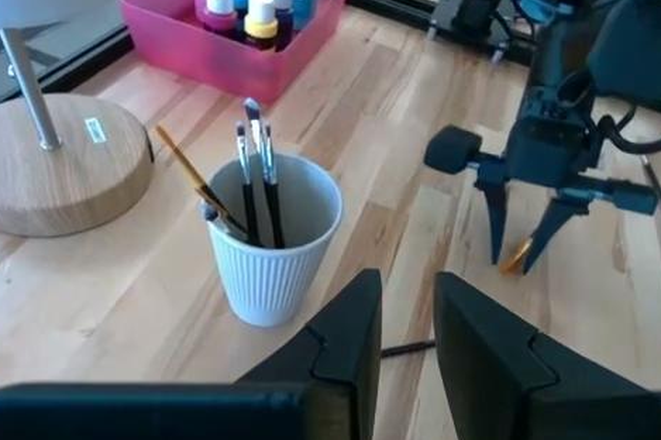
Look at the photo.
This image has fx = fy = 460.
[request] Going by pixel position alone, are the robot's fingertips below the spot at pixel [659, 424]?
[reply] No
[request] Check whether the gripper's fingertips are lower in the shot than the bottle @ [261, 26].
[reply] Yes
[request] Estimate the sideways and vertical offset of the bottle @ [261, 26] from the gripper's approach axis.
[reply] Left 121 millimeters / up 83 millimeters
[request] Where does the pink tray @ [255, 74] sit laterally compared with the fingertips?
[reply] Left 128 millimeters
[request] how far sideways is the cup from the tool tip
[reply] Left 68 millimeters
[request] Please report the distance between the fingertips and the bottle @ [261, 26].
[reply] 440 millimeters
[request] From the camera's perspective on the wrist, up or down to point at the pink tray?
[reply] Up
